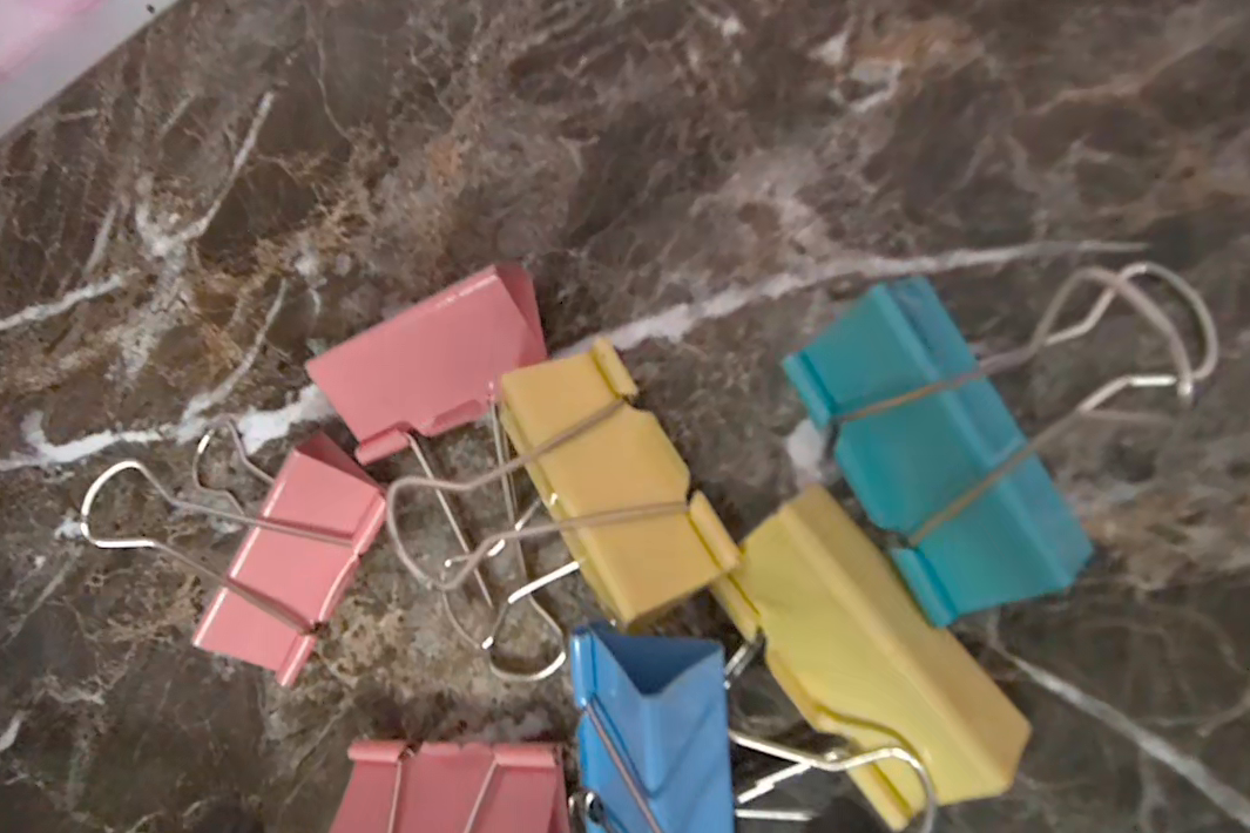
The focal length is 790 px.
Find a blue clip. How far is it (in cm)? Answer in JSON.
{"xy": [656, 794], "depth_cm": 13.3}
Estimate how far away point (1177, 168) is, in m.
0.132
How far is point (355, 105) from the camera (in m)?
0.200
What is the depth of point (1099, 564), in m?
0.133
